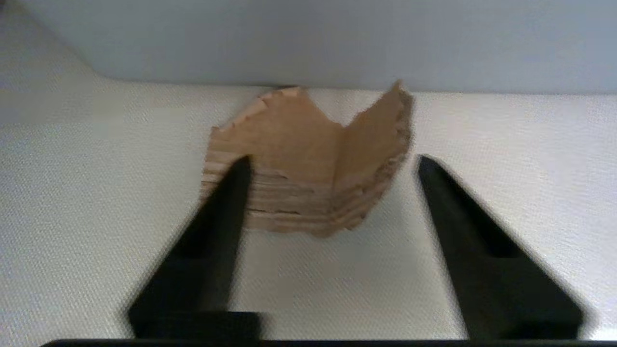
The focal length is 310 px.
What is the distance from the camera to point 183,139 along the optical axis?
18.5 cm

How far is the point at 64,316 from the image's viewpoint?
14.8 cm

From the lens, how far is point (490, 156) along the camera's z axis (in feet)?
0.602

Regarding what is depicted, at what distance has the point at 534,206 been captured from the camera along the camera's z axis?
0.172m

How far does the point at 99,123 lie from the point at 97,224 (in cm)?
6.4

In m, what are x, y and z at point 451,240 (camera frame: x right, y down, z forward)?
(0.044, 0.019, 0.094)

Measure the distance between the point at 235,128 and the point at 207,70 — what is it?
0.123 feet

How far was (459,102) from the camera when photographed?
0.198 meters

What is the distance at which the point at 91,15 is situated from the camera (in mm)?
134

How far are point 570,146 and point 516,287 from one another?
0.557ft

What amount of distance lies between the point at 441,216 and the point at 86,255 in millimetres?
169

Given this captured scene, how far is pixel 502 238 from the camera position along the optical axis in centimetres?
8.3

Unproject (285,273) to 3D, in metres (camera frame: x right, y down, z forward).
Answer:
(-0.010, 0.049, 0.157)

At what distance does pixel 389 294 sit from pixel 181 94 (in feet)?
0.553

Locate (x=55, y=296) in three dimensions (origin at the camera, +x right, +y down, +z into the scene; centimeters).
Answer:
(-12.2, 5.8, 15.1)

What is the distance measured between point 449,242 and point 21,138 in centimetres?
23.5

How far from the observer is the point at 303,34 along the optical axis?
145mm

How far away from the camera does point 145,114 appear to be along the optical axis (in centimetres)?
19.1
